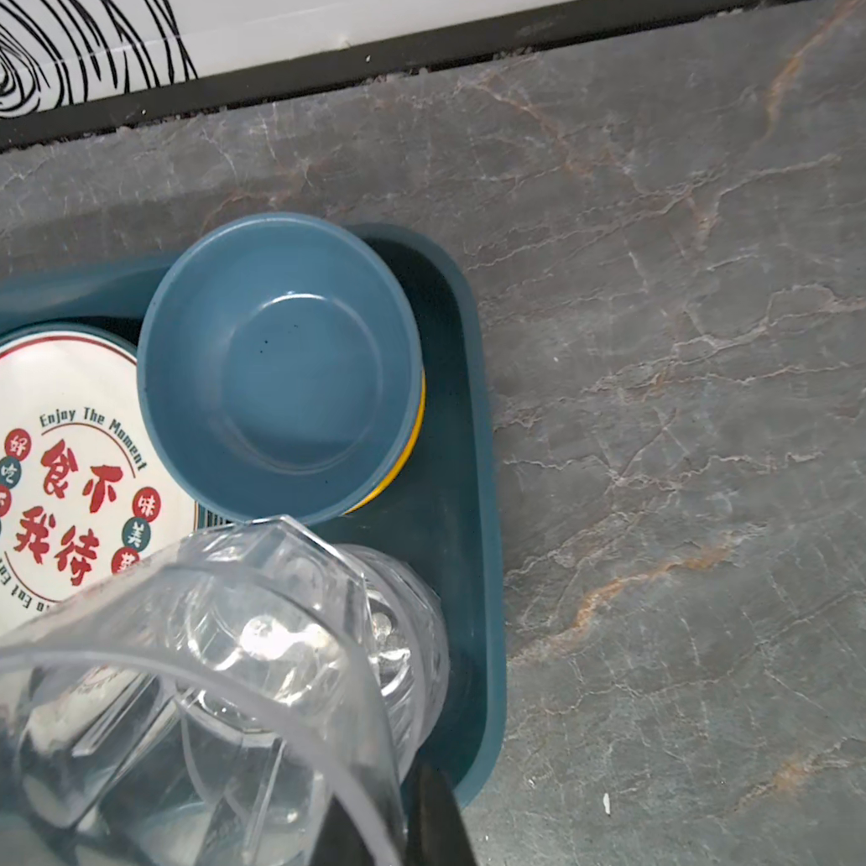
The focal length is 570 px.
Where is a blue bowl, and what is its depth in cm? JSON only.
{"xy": [280, 368], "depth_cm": 26.2}
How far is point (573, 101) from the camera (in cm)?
31.7
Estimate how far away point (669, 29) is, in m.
0.310
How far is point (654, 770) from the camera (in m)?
0.278
